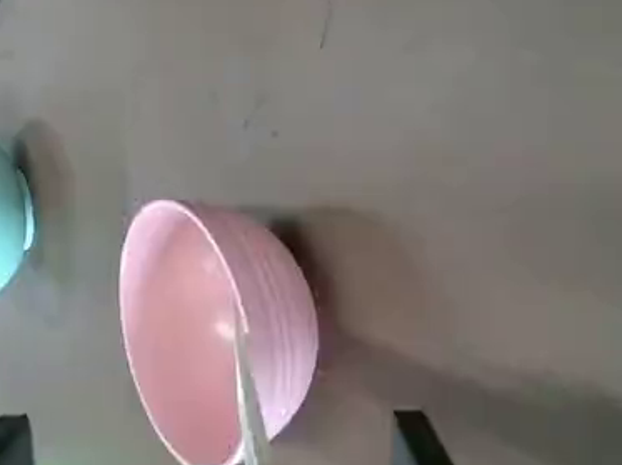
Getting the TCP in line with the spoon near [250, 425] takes 0.8 centimeters to the right and 1.8 centimeters down.
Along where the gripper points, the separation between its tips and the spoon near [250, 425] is 3.2 centimeters.
